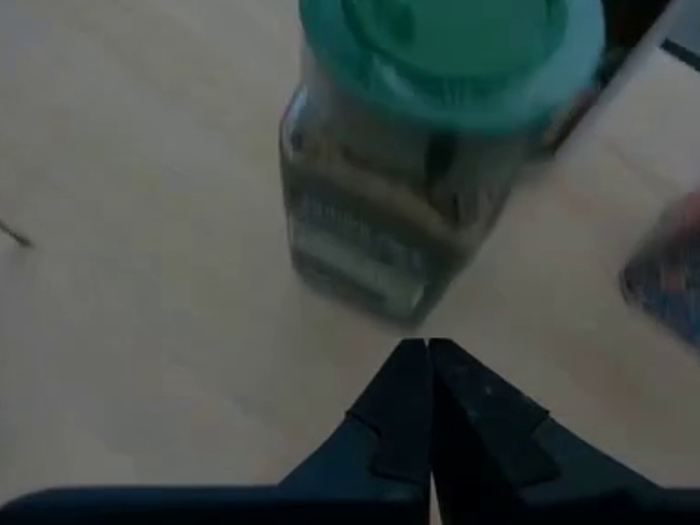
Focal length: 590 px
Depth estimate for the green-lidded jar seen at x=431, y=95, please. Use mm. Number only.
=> 80
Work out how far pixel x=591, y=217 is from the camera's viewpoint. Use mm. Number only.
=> 194
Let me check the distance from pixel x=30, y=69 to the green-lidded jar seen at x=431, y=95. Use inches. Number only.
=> 6.8
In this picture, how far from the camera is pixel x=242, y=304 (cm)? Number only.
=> 17.8
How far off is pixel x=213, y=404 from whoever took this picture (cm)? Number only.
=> 30.7
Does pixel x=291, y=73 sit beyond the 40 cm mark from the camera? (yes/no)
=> no
